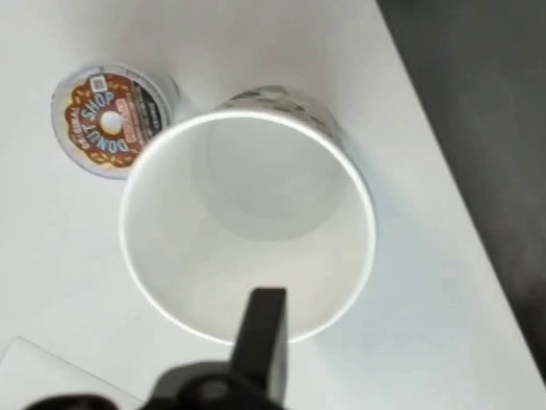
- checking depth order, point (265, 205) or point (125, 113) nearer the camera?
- point (125, 113)
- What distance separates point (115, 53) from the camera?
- 36.7cm
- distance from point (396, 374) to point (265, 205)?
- 11.8cm
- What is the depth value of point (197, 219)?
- 35.9cm
